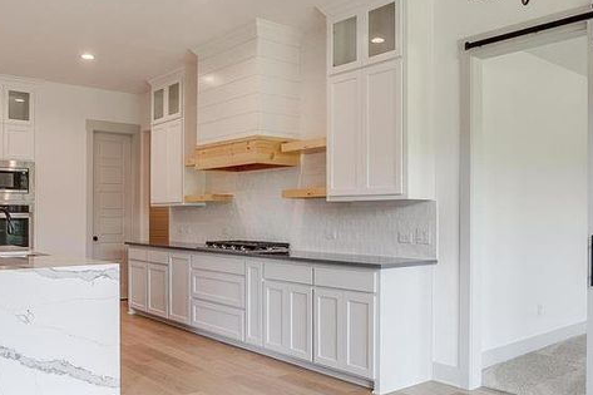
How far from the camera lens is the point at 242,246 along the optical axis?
17.6ft

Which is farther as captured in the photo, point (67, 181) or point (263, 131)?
point (67, 181)

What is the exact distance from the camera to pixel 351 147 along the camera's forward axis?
428cm

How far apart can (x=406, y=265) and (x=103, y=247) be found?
483 cm

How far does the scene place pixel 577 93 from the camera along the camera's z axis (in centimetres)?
577

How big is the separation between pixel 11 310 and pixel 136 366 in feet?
4.30

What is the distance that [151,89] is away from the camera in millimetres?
6942

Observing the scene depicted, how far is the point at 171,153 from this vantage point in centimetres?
634

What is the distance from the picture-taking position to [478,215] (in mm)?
3893

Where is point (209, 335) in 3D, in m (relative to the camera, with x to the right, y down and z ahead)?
(-0.81, 1.30, 5.25)

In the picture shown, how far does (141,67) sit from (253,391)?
4020mm

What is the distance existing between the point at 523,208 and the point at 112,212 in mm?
5131

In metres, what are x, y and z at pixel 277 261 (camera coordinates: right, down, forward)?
(-0.15, 0.51, 4.43)

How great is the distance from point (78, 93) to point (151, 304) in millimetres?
2941

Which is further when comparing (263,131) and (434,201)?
(263,131)

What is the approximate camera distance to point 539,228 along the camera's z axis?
503cm

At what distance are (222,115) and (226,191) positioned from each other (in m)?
1.03

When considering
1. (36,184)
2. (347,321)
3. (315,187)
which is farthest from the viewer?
(36,184)

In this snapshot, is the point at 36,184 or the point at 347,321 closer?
the point at 347,321

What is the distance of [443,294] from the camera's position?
3981 millimetres

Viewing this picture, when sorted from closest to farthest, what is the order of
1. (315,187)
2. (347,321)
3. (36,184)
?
(347,321) < (315,187) < (36,184)

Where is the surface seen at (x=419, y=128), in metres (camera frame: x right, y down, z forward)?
(0.86, -0.47, 4.01)

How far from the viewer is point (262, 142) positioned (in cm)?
505
